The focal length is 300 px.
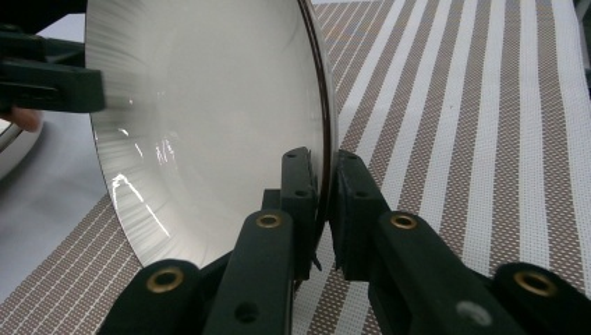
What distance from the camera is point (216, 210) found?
0.164 meters

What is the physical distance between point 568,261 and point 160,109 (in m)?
0.219

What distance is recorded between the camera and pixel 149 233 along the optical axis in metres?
0.179

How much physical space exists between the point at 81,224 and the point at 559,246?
28.2cm

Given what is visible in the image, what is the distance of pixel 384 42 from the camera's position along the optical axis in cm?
27.2

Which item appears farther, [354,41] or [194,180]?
[354,41]

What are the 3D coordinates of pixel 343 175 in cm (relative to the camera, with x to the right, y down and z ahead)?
(1.4, 0.2, 8.8)

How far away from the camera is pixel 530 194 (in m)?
0.153

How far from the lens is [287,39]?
102mm

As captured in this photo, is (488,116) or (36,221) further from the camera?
(36,221)

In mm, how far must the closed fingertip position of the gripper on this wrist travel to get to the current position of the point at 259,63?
53

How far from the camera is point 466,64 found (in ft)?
0.747

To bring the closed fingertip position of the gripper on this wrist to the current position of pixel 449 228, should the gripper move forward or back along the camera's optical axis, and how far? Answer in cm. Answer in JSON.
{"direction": "forward", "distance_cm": 3.9}

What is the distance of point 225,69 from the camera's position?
0.461 ft

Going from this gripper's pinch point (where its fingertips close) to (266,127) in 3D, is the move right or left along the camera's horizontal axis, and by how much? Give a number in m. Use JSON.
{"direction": "left", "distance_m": 0.021}

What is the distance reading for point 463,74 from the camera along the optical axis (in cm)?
22.1

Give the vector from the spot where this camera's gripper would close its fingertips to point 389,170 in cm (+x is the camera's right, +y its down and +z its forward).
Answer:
(4.8, -0.4, 6.9)

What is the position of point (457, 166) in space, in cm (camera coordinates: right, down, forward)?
(9.3, 0.0, 17.3)

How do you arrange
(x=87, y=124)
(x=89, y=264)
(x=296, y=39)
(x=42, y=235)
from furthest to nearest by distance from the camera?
(x=87, y=124), (x=42, y=235), (x=89, y=264), (x=296, y=39)

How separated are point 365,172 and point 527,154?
135 mm

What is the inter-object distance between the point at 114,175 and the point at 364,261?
0.169 metres

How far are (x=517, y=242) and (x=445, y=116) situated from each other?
0.296 feet

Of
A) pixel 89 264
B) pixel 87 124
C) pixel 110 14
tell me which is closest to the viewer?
pixel 110 14

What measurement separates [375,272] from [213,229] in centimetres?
11.0

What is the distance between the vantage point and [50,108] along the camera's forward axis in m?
0.155

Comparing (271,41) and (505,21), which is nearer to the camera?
(271,41)

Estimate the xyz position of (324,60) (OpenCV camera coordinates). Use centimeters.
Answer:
(0.8, -2.8, 8.0)
